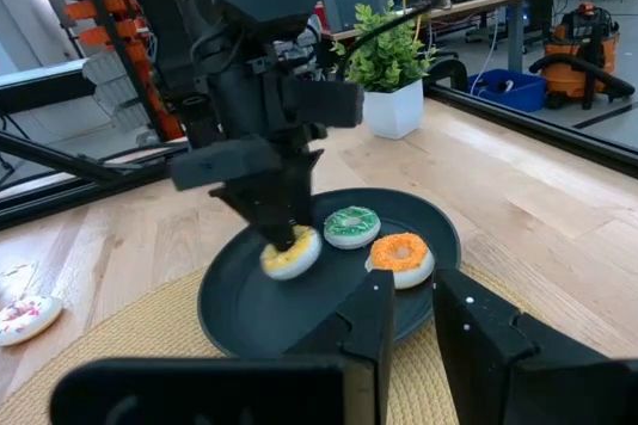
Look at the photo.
On the horizontal interval spanning the centers of the white donut at [28, 316] and the orange donut at [399, 250], which end, right or left, is the white donut at [28, 316] at? -> left
Which side of the white donut at [28, 316] would you tap to send it toward the middle of the picture, left or right? -> left
